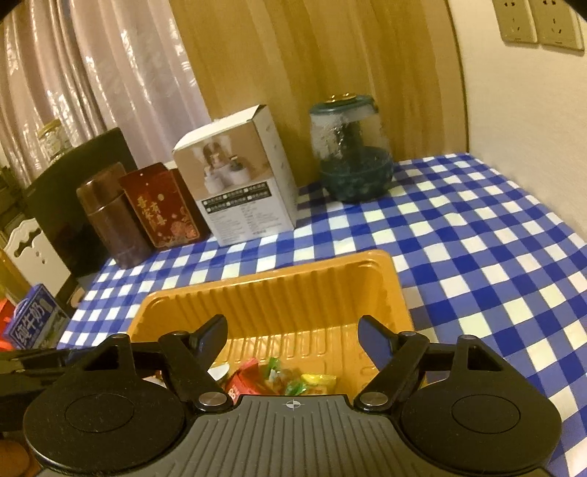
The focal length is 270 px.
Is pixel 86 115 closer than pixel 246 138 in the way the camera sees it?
No

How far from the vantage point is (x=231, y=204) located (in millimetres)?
404

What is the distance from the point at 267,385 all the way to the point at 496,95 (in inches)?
21.92

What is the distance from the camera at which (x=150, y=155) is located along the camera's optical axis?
128.7 centimetres

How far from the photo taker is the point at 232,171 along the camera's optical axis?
14.53 inches

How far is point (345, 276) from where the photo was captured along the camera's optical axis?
0.239 meters

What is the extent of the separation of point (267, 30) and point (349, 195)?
1.073 feet

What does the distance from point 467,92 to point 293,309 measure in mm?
542

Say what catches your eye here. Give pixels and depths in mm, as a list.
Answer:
- snacks (290, 380): 214 mm

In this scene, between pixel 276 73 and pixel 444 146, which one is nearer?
pixel 276 73

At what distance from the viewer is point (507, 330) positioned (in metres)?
0.193

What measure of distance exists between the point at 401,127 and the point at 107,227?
1.967ft

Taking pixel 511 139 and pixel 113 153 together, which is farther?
pixel 113 153

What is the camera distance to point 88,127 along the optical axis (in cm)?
108.2

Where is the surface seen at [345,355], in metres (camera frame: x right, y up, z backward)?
(0.048, -0.093, -0.237)

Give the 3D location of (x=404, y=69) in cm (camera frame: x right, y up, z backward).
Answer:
(20.8, 34.3, -39.6)

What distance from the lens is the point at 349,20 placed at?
0.344m

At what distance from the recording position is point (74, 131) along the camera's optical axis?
111.1 cm
